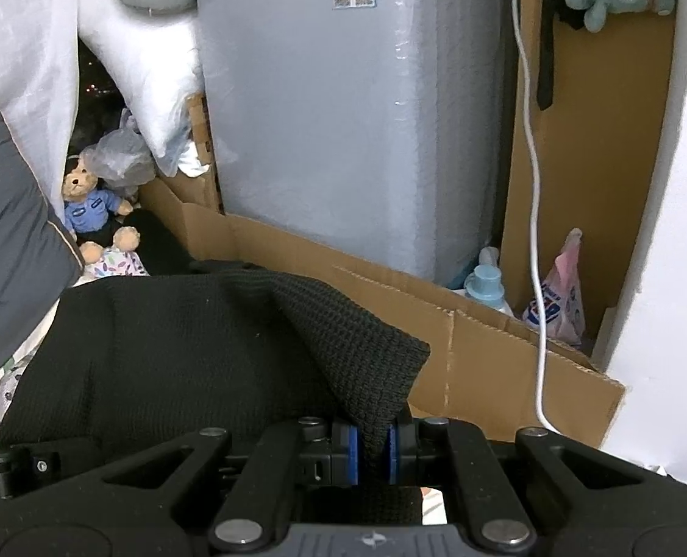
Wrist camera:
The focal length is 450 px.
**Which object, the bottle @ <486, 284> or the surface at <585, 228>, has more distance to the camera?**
The surface at <585, 228>.

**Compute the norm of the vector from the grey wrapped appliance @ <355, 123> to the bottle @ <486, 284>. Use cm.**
28.6 cm.

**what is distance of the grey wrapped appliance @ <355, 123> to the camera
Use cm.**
60.4 cm.

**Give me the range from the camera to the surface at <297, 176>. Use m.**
0.729 m.

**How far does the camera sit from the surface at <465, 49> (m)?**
0.601 m.

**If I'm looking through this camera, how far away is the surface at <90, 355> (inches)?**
6.2 in.

